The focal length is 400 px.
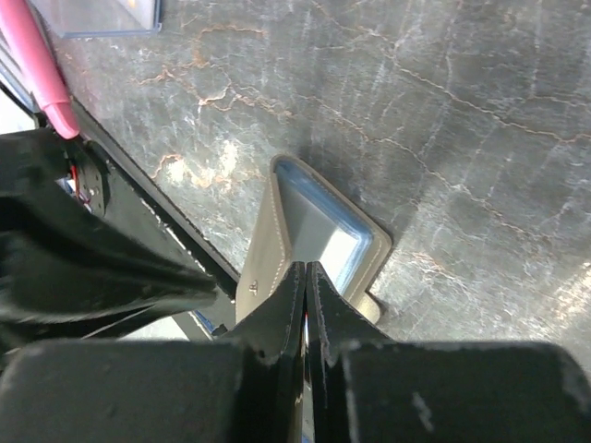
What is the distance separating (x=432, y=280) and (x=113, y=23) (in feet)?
1.040

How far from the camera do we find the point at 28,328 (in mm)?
145

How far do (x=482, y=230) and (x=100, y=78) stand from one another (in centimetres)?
37.1

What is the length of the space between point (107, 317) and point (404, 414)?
171 millimetres

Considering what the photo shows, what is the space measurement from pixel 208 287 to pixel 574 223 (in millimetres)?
160

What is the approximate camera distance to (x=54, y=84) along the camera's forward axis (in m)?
0.449

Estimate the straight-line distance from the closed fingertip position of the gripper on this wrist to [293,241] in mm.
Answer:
75

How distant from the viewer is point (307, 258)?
22.3 centimetres

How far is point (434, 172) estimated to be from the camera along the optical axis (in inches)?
6.54

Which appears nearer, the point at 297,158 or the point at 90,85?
the point at 297,158

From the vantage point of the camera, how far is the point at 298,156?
222 millimetres

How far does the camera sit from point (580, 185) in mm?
129

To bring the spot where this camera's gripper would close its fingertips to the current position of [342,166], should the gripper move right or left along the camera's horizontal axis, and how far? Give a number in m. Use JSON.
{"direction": "right", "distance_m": 0.019}

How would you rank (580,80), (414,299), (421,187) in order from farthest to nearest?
(414,299) > (421,187) > (580,80)

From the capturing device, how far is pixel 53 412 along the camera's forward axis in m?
0.031

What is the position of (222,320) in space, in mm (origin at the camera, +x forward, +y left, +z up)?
(361, 66, -89)

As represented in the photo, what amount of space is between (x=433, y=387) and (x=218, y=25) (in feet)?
0.812

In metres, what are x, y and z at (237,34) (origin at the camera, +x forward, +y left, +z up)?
(0.225, 0.032, 0.105)

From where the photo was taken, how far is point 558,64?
0.403ft

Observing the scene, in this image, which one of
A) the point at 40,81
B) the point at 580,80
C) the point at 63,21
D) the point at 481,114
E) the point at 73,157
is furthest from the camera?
the point at 73,157

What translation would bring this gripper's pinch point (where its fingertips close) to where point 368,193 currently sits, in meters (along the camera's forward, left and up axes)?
(0.045, -0.032, 0.032)

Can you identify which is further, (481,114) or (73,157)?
(73,157)

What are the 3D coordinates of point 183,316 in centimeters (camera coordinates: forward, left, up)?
(40.8, 11.3, -9.6)

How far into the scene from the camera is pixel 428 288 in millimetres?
187

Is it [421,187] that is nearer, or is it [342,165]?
[421,187]

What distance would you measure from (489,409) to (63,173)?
54.8 centimetres

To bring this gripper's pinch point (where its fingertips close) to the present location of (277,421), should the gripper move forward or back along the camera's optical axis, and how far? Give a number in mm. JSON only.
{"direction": "back", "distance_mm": 93}
